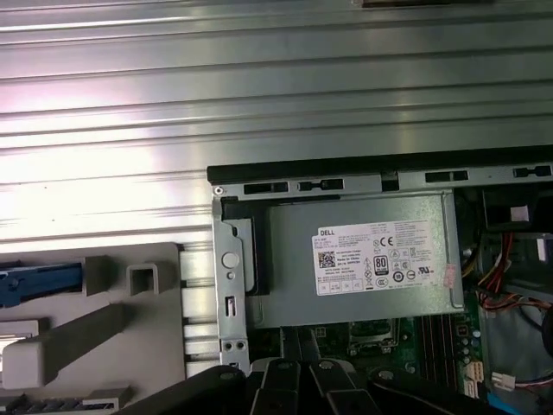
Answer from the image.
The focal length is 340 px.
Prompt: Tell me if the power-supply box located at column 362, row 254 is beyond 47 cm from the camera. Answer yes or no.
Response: no

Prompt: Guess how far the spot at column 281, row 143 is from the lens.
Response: 38.1 cm

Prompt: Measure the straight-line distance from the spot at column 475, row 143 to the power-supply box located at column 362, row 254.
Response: 26.2 cm

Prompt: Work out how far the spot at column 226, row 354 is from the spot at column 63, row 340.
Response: 14.1 cm

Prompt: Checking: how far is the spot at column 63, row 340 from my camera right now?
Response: 25.1 cm

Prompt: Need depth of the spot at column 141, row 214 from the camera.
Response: 37.5 cm

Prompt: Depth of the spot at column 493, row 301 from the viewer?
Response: 34.0 cm

